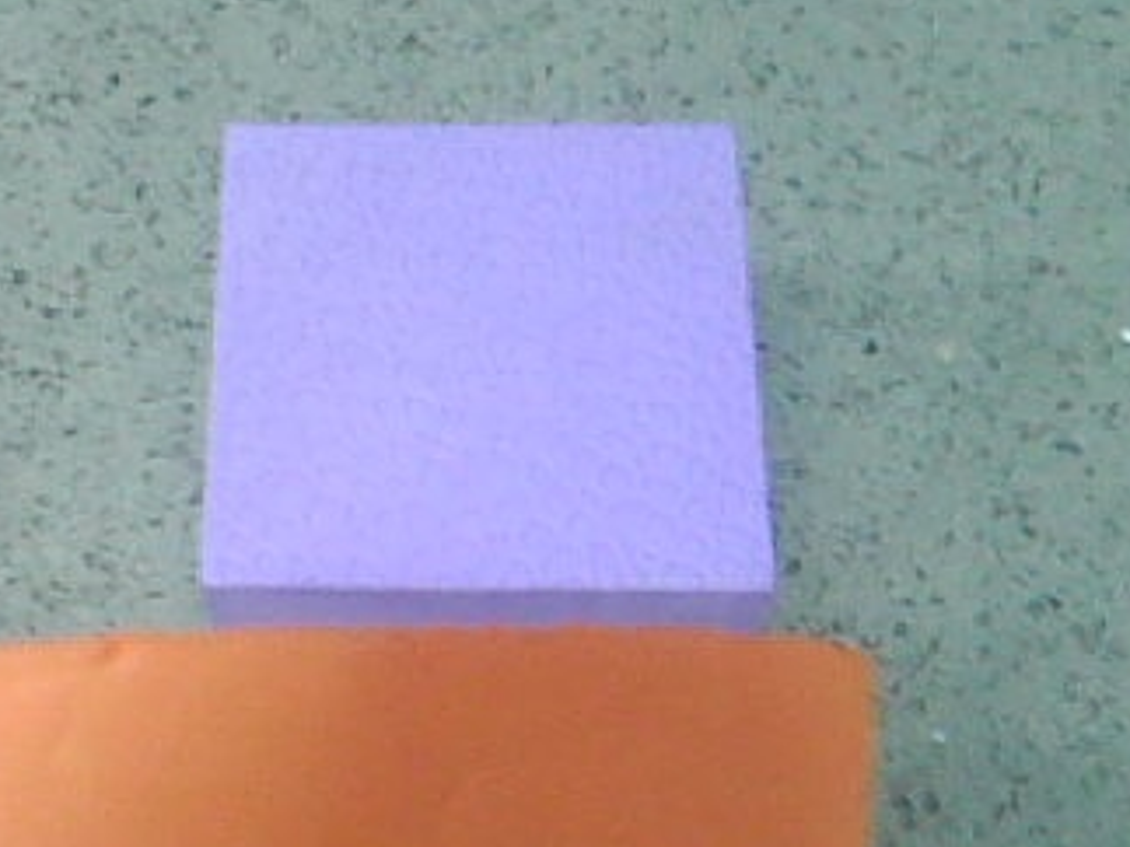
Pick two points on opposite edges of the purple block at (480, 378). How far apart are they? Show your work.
Actual size ≈ 5.9 cm
Opposite edges: (215, 378), (753, 378)
Apparent size = 753 - 215 = 538 px
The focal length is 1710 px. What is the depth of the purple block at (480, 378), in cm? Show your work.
Depth = focal length · actual size / apparent size = 1710 · 5.9 / 538 = 18.8 cm
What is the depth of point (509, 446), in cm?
18.5
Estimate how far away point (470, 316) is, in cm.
19.2
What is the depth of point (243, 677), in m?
0.088
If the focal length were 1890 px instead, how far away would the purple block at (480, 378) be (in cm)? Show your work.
Depth = focal length · actual size / apparent size = 1890 · 5.9 / 538 = 20.7 cm
